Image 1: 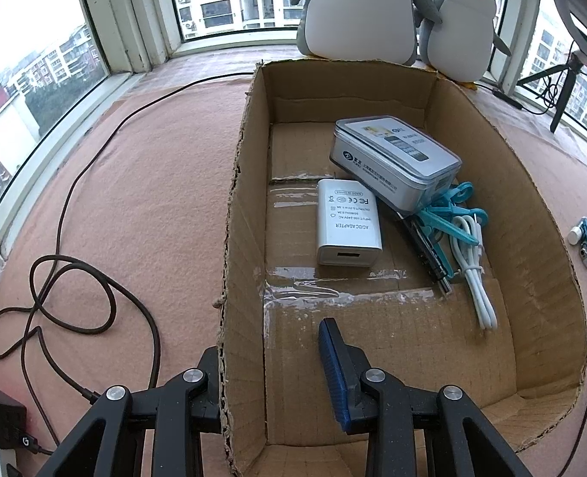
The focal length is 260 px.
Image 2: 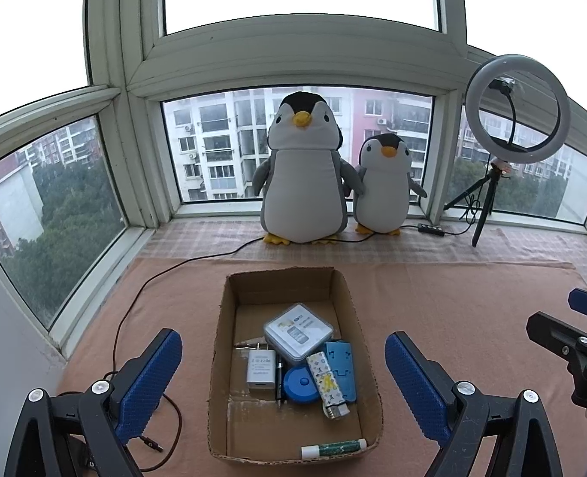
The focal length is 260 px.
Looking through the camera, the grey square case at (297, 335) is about 0.314 m away.
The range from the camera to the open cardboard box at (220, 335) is 0.302 m.
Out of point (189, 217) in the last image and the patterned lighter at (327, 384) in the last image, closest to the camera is the patterned lighter at (327, 384) in the last image.
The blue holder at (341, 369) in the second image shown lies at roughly 0.286 m from the camera.
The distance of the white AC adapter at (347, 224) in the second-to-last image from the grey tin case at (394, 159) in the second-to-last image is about 0.046 m.
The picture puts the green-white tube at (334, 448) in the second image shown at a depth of 0.210 m.
